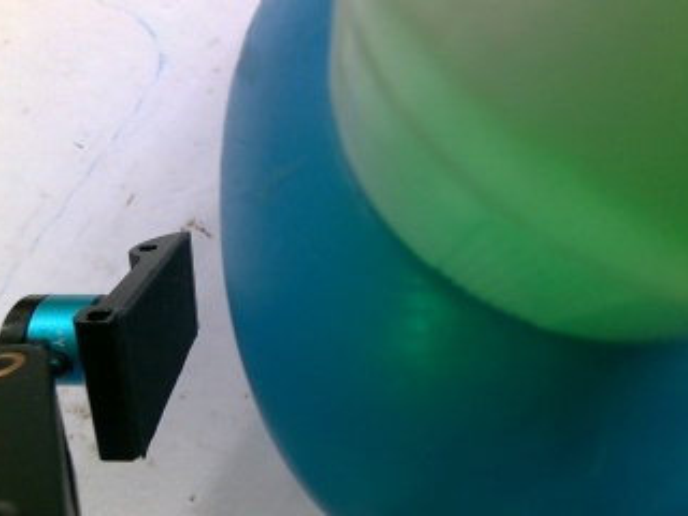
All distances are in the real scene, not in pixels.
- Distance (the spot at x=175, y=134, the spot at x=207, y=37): 0.058 m
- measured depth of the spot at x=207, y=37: 0.235 m
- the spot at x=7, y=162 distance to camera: 0.207 m
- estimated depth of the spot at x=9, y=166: 0.207 m
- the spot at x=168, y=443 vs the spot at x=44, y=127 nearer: the spot at x=168, y=443
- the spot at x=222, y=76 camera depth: 0.230 m
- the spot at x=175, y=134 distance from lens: 0.218 m
